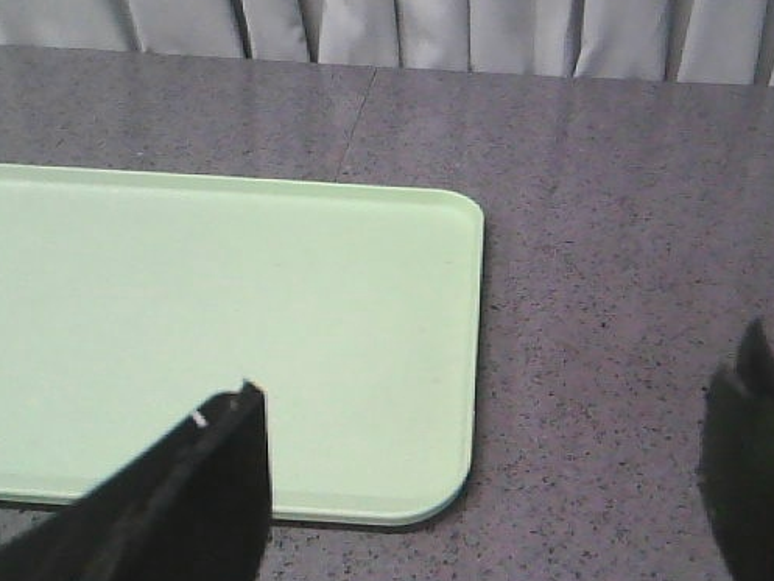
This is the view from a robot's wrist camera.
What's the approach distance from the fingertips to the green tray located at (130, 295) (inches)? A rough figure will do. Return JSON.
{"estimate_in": 12}
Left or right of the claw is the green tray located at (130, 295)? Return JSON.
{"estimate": "left"}
